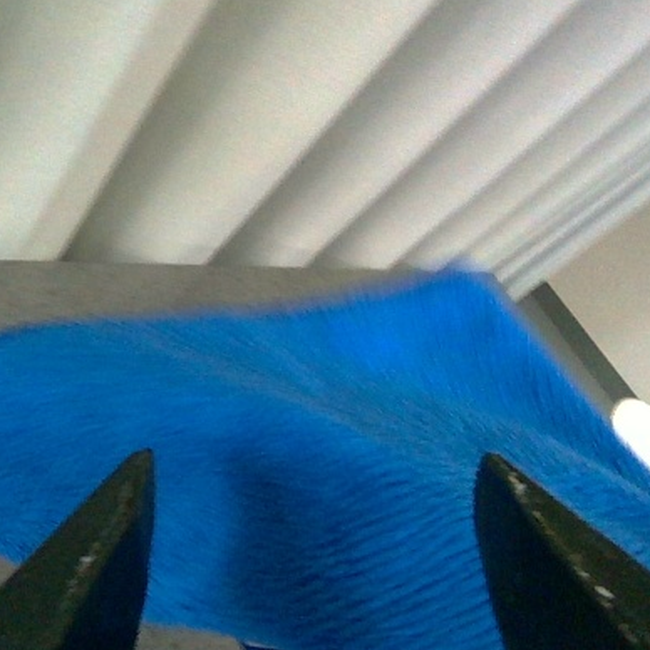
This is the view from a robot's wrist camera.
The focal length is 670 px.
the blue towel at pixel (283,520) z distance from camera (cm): 12.6
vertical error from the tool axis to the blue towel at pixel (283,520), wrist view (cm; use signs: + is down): 2.4
